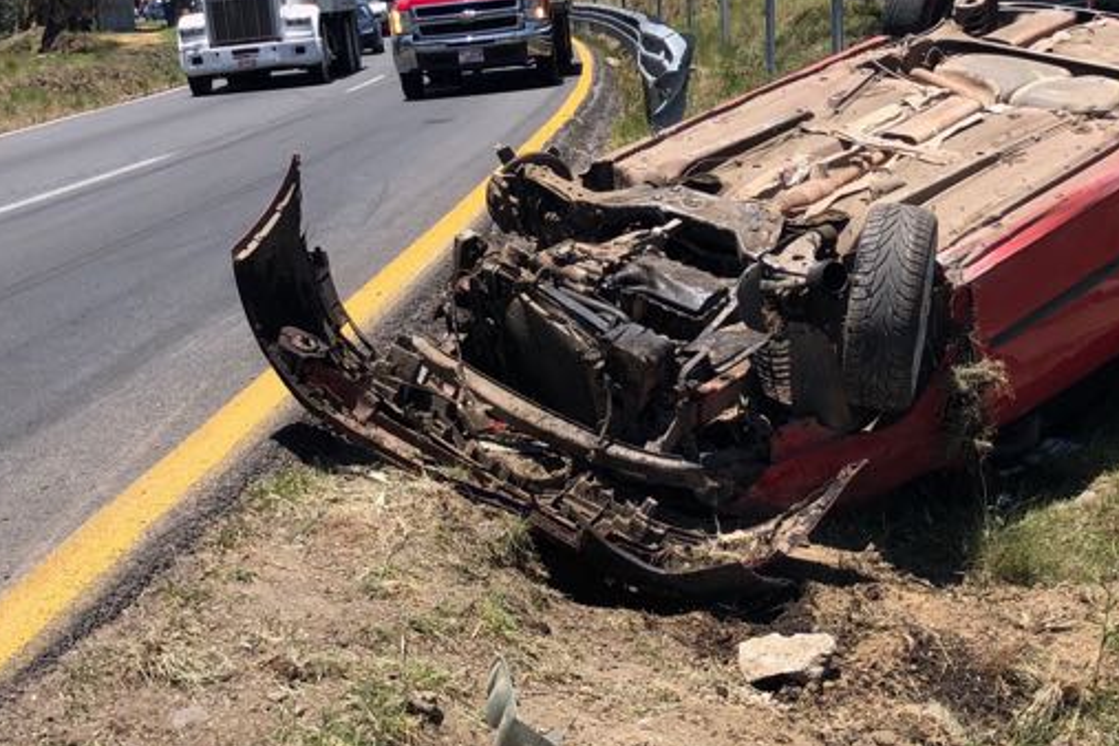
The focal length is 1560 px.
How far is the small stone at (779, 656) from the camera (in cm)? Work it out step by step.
Edge pixels: (735, 664), (836, 650)
Actual span ≈ 27.0 cm
Apparent span = √((836 − 735)² + (664 − 650)²) = 102 px
Distance from the camera = focal length × actual span / apparent span = 1560 × 27.0 / 102 = 412.9 cm
